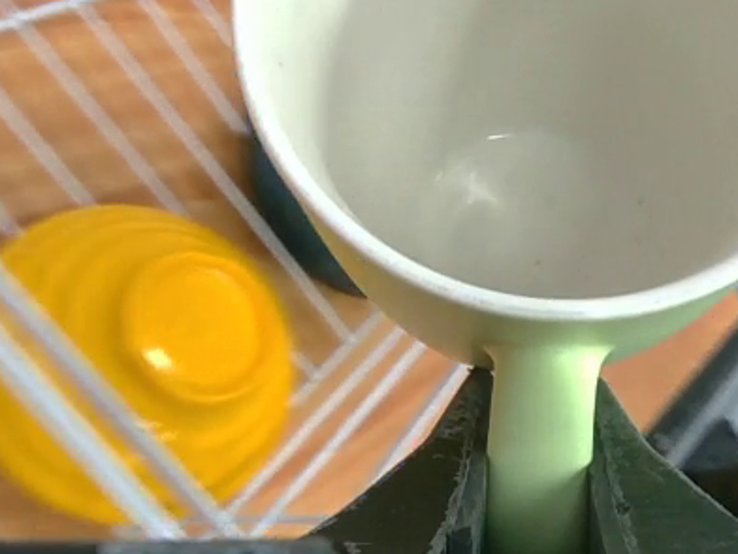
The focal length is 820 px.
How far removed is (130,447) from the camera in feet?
0.964

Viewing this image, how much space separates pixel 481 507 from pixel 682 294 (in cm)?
3.4

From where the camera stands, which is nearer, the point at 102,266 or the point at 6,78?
the point at 102,266

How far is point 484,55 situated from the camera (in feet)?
0.531

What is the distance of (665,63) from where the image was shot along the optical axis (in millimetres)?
142

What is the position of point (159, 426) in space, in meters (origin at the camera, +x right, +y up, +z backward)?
(-0.069, -0.051, -0.296)

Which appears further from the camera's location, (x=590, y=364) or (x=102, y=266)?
(x=102, y=266)

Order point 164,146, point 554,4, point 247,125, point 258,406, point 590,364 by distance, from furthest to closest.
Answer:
point 247,125 > point 164,146 > point 258,406 > point 554,4 > point 590,364

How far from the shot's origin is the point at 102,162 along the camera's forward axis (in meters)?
0.394

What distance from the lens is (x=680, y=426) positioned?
0.599 meters

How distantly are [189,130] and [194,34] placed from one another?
58 mm

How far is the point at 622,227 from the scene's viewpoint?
0.164m

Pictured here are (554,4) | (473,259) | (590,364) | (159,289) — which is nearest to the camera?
(590,364)

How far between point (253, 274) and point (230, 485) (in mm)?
81

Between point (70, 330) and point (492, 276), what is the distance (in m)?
0.172

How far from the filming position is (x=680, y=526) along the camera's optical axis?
76 millimetres

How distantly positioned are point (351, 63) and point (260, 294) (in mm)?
196

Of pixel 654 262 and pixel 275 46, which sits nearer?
pixel 275 46

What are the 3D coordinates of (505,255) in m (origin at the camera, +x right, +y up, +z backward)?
(0.030, 0.005, -0.174)

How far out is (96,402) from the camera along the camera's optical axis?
29.0cm

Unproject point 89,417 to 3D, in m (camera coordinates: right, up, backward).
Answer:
(-0.089, -0.046, -0.290)

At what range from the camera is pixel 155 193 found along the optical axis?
40.4 centimetres

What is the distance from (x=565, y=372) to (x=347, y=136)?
0.185 feet
